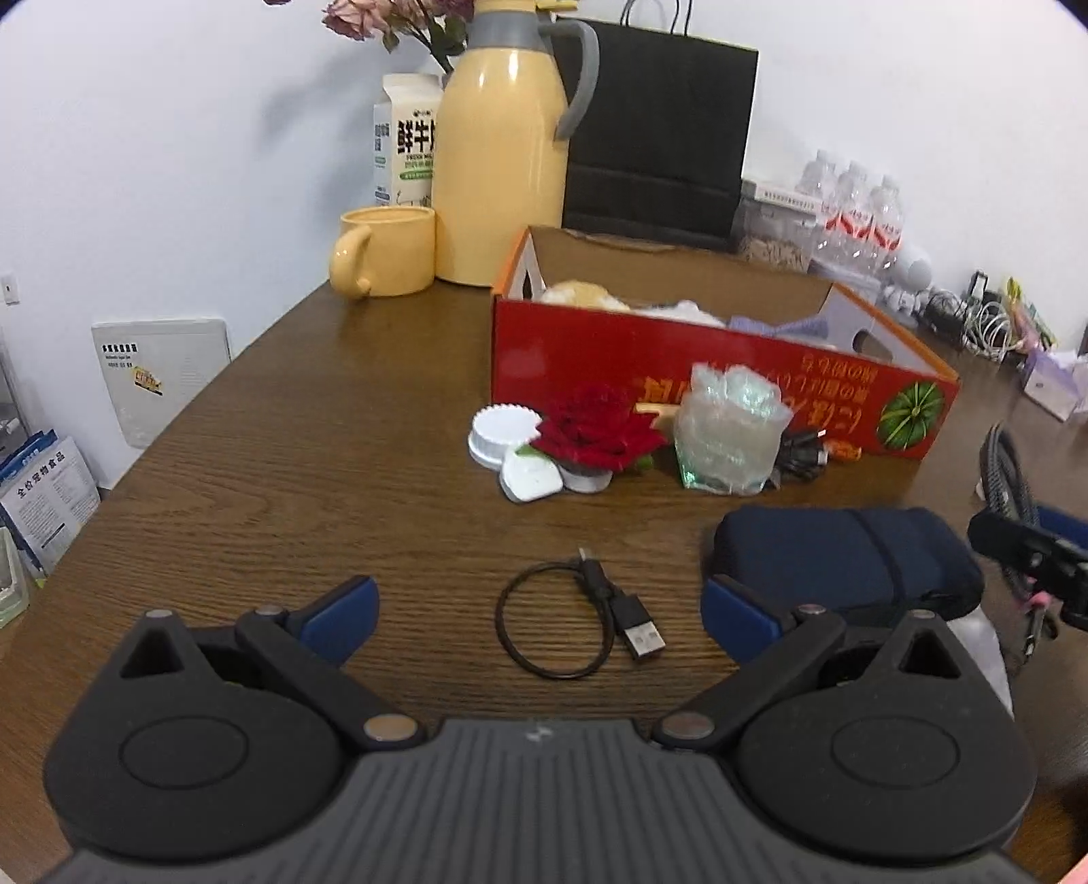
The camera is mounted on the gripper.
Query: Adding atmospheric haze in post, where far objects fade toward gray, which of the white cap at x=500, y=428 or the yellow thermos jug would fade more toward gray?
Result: The yellow thermos jug
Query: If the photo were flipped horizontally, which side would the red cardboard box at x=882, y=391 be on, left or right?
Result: Left
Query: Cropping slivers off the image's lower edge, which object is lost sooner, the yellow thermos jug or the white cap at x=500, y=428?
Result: The white cap
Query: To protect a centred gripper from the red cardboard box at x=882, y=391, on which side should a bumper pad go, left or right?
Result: Right
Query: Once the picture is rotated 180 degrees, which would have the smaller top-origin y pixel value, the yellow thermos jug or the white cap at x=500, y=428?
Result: The white cap
